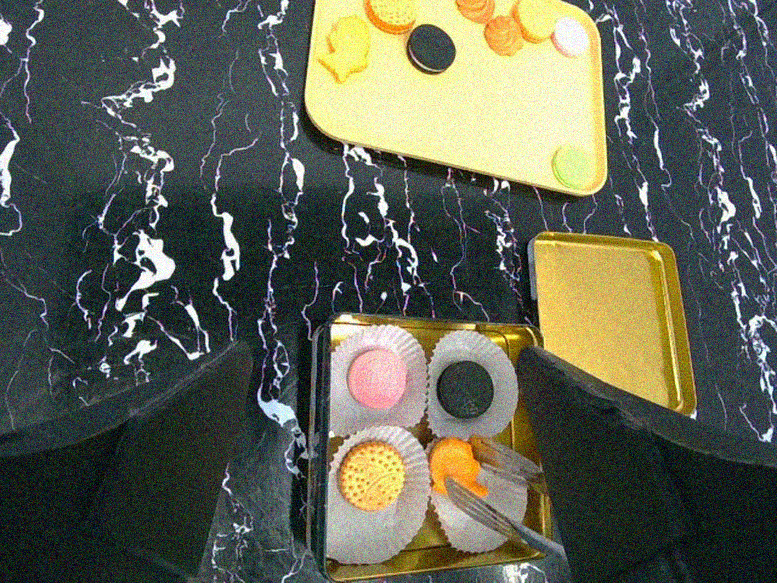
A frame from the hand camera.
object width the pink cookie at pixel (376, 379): 45 millimetres
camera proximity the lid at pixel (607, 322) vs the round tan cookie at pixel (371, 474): the round tan cookie
